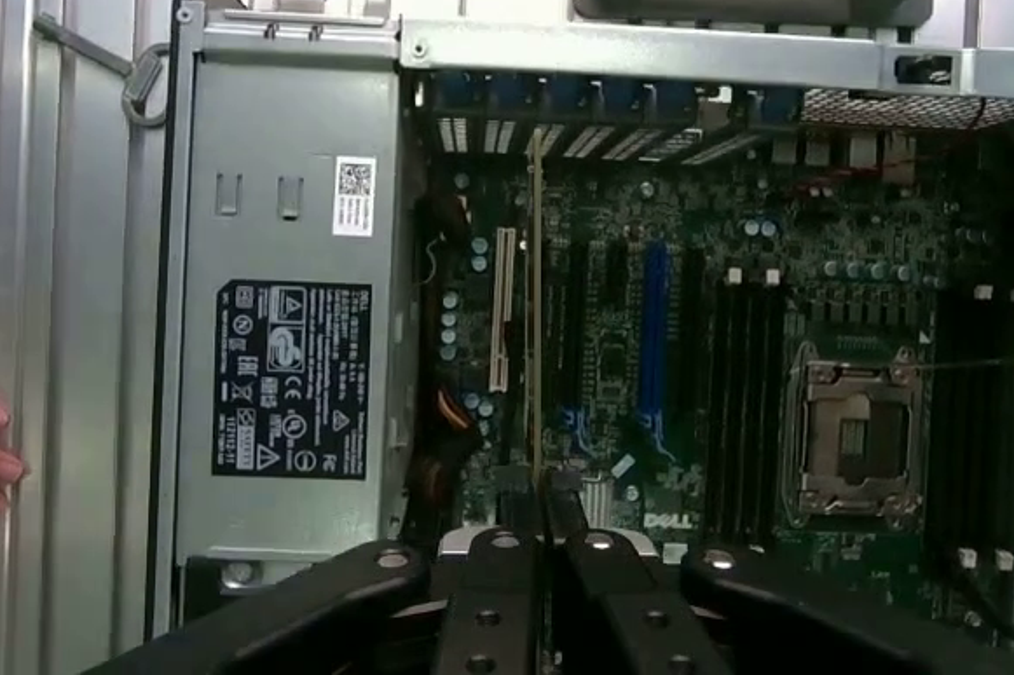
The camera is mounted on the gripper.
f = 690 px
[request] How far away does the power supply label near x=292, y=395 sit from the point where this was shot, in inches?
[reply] ~8.8 inches
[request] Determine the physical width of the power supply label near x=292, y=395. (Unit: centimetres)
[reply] ~5.0 centimetres
